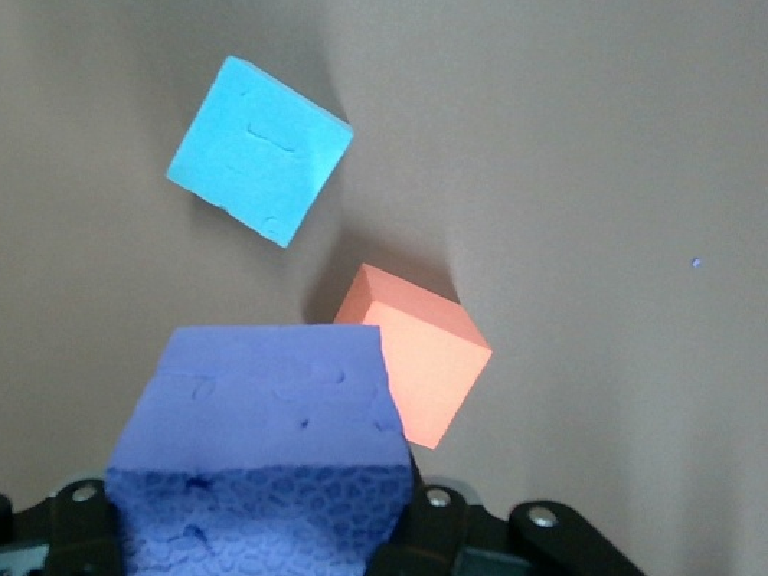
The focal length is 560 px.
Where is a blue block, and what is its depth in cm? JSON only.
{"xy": [260, 150], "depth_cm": 23.6}
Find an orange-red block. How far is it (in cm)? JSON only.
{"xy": [437, 352], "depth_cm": 25.8}
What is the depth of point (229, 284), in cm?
31.4
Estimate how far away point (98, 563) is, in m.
0.085
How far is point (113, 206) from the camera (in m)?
0.304
